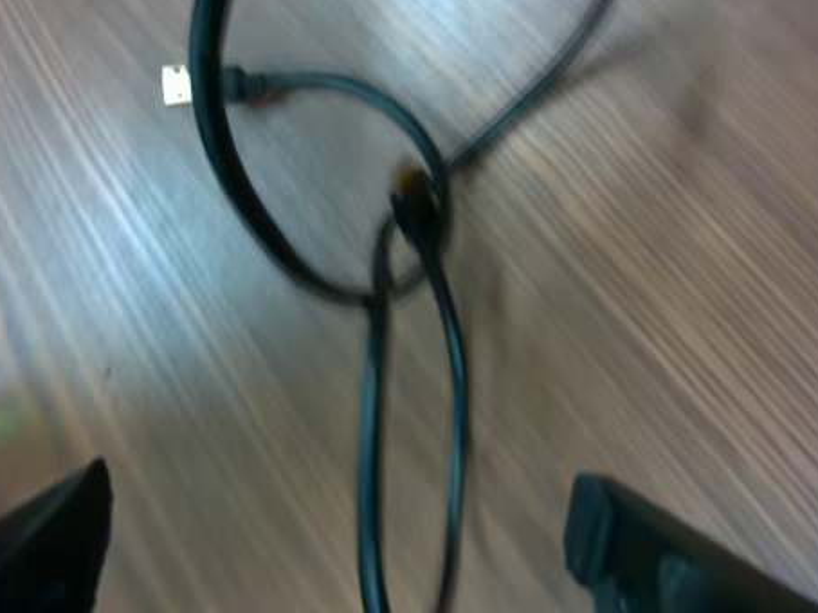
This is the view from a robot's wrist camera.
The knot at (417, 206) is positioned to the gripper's right.
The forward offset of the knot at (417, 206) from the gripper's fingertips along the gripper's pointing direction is 13.2 cm.
